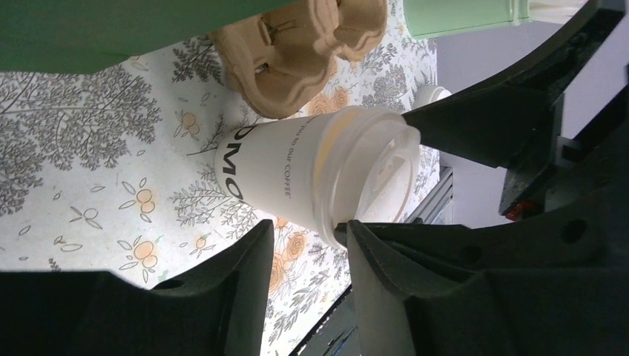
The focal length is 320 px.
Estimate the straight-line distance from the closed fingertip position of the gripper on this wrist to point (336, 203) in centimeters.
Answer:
2.3

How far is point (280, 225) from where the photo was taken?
31.5 cm

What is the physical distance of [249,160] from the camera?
215 mm

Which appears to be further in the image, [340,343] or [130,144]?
[340,343]

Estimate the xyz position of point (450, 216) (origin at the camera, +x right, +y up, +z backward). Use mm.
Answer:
(334, -88, -789)

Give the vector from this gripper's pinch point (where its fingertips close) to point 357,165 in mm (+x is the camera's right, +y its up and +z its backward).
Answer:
(23, 27, -17)

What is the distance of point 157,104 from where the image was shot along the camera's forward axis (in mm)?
209

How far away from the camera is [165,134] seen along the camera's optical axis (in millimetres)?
216

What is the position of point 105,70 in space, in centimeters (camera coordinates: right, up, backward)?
(-12.3, 6.5, -18.4)

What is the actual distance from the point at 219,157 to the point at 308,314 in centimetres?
22.2

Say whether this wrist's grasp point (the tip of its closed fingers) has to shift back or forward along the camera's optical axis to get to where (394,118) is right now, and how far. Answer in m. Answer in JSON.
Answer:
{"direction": "forward", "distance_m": 0.037}

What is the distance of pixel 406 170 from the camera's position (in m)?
0.203

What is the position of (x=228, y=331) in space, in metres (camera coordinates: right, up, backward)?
(-0.019, -0.032, -0.068)

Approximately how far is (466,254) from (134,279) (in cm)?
20.4

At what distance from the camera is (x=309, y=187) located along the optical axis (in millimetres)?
171

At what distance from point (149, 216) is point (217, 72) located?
0.382ft

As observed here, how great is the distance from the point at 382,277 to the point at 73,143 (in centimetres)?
18.6

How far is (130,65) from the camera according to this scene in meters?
0.194

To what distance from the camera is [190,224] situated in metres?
0.238

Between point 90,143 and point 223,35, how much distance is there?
9.9 cm

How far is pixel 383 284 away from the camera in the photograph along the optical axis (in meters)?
0.072

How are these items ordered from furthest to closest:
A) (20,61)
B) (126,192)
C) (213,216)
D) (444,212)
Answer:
(444,212), (213,216), (126,192), (20,61)

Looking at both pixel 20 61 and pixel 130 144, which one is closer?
pixel 20 61

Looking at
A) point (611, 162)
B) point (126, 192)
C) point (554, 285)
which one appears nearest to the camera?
point (554, 285)

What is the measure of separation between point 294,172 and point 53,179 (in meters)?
0.130

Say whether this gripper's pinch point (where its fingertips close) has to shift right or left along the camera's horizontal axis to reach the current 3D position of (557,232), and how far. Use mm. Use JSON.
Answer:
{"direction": "right", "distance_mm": 66}

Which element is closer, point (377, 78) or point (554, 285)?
point (554, 285)
